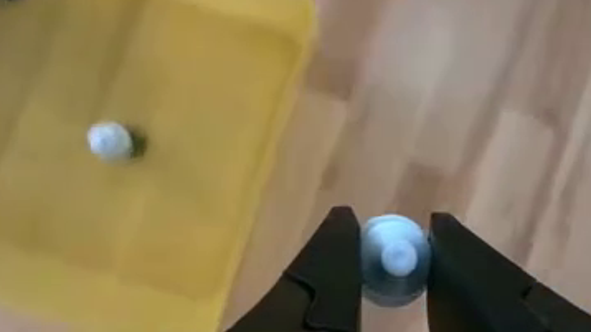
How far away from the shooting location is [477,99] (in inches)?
12.22

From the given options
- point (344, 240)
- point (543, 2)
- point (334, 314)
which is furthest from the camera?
point (543, 2)

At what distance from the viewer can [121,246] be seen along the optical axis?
1.057ft

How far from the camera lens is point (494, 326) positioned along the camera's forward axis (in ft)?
0.203

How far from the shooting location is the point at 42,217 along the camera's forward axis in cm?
32.6

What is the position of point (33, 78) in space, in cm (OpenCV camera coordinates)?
(-15.1, -5.1, 32.9)

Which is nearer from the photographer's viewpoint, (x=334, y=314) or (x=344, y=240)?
(x=334, y=314)

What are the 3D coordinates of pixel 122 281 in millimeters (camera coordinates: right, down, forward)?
(-98, 66, 321)

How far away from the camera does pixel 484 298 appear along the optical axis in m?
0.068

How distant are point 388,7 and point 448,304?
264 mm

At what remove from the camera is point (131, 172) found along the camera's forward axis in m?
0.323

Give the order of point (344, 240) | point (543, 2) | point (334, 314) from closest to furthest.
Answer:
point (334, 314) → point (344, 240) → point (543, 2)

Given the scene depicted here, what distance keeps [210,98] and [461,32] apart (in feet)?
0.510

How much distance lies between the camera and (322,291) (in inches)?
2.87

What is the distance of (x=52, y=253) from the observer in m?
0.324

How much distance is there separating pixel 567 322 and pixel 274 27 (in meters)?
0.283

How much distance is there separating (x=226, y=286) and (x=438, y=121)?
0.515ft

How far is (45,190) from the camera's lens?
326 mm

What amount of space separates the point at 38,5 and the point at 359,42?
0.190 m

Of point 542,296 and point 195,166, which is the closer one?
point 542,296

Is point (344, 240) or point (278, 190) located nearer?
point (344, 240)

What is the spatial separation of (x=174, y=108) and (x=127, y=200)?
6.0 cm

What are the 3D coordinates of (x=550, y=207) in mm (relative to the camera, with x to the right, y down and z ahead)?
(153, 25, 305)
